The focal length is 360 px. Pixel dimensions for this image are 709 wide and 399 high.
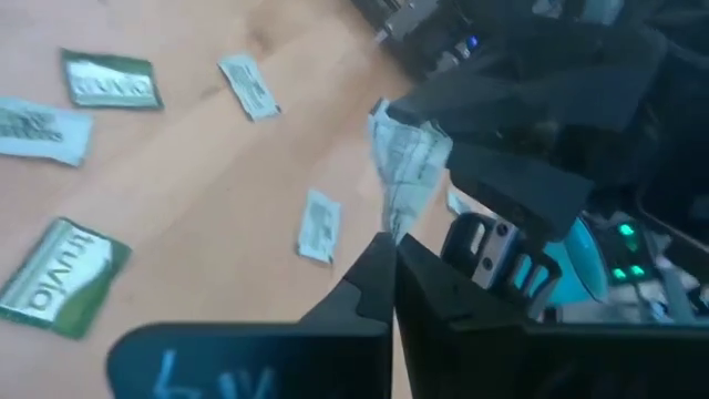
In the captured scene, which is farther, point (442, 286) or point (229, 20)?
point (229, 20)

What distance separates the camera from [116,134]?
0.731 ft

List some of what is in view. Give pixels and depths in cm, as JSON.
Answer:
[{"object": "packet", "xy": [404, 166], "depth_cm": 10.6}]

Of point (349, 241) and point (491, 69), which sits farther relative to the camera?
point (349, 241)

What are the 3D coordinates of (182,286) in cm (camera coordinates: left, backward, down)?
(10.3, -21.5, 5.3)

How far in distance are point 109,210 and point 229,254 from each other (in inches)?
2.94

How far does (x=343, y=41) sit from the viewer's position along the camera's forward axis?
16.84 inches

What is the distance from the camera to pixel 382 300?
0.07 m

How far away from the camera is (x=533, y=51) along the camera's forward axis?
133mm

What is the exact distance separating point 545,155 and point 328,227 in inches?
7.81

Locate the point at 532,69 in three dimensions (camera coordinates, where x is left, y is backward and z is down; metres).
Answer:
(-0.066, -0.132, -0.048)

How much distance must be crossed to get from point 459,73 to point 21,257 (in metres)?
0.22

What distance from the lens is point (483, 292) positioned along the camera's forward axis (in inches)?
2.72

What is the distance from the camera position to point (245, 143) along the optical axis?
11.15 inches

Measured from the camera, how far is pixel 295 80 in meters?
0.35

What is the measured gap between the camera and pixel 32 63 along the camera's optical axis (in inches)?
8.15

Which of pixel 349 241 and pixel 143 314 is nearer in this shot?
pixel 143 314

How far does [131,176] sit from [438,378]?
221mm
